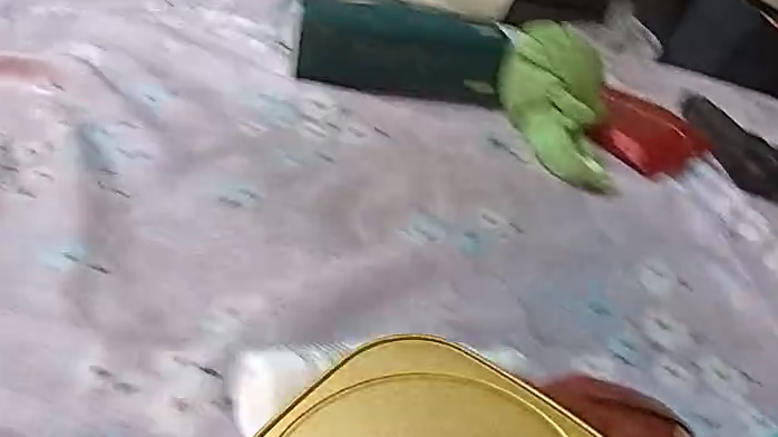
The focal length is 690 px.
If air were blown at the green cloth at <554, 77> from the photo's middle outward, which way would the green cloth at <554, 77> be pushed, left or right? Right
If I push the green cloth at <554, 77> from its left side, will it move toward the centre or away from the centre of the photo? Away from the centre
